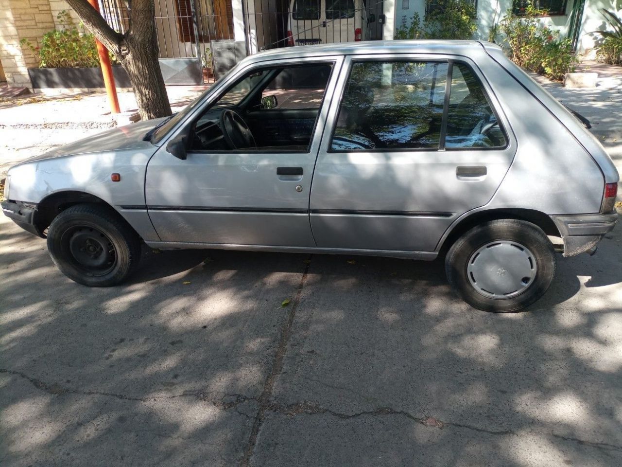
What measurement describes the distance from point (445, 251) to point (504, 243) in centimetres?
66

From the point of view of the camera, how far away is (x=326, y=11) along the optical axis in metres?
12.4

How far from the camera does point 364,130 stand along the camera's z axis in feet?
11.5

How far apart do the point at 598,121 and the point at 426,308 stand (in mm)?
5833

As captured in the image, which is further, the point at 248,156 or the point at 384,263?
the point at 384,263

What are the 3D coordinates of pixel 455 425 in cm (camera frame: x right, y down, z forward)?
(76, 102, 268)

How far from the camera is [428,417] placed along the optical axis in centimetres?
274

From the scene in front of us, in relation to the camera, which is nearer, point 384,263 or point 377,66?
point 377,66

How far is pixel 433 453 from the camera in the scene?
8.25 ft

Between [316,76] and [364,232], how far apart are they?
48.8 inches

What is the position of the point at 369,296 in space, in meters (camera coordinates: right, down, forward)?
(0.45, 0.49, 3.89)

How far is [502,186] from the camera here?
10.6 feet

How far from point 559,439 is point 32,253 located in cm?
467

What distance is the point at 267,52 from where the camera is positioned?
370cm

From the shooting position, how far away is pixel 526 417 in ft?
8.89

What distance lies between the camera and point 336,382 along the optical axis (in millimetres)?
3014

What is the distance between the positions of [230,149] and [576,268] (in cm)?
298

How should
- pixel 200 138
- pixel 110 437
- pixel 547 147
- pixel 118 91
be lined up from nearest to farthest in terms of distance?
pixel 110 437
pixel 547 147
pixel 200 138
pixel 118 91

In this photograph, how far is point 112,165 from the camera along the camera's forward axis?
3.75m

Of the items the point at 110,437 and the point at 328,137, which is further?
the point at 328,137

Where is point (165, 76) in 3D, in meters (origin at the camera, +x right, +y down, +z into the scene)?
(-3.56, -3.86, 12.40)

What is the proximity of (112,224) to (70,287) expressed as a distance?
763mm

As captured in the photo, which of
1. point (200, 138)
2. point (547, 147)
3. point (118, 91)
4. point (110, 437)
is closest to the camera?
point (110, 437)
